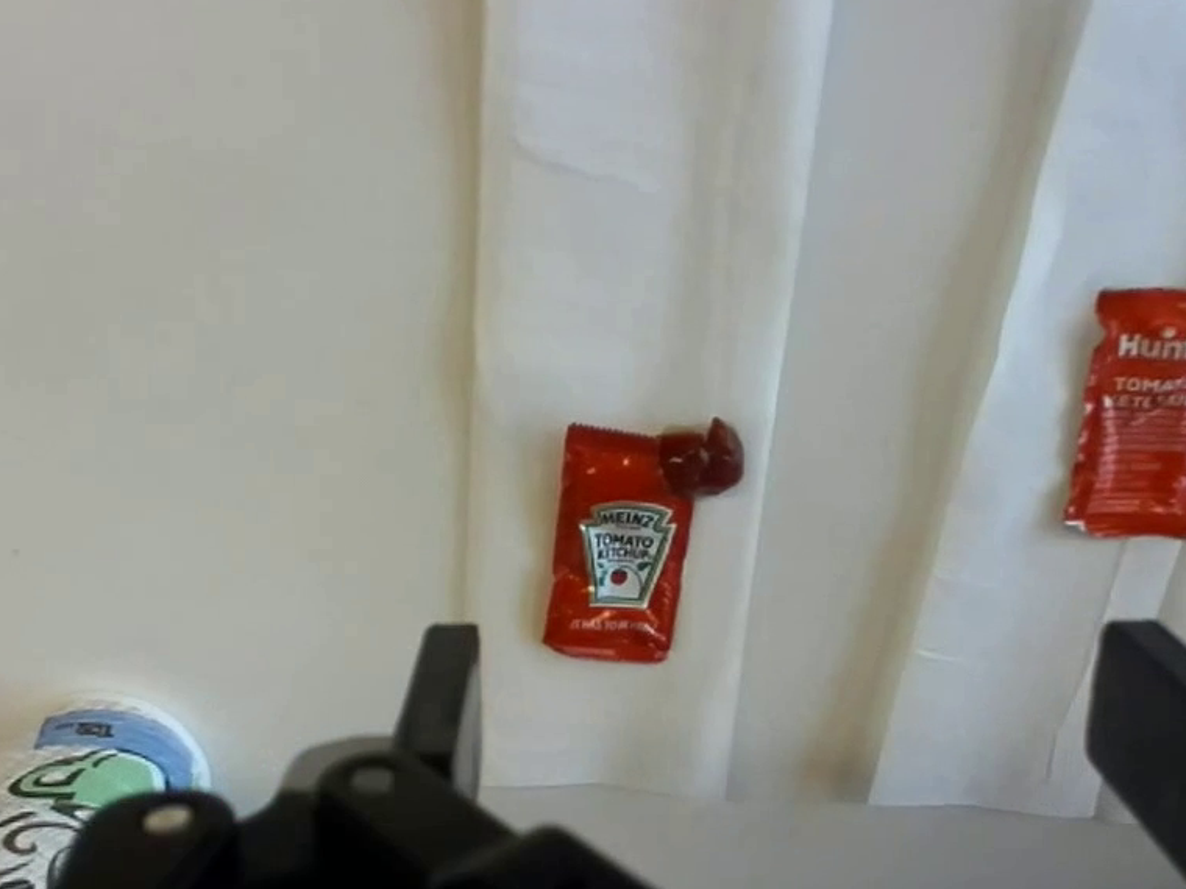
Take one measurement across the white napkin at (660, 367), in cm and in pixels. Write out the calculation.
Physical size ≈ 8.0 cm
Edges: (476, 358), (778, 373)
Apparent size = sqrt((778 - 476)^2 + (373 - 358)^2) = 302 px
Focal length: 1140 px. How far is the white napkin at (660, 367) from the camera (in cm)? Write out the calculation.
Depth = focal length * physical size / apparent size = 1140 * 8.0 / 302 = 30.2 cm
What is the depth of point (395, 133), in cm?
28.2
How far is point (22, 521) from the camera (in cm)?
31.7
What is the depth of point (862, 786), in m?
0.354
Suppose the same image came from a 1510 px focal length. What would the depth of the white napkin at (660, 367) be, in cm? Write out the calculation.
Depth = focal length * physical size / apparent size = 1510 * 8.0 / 302 = 40.0 cm
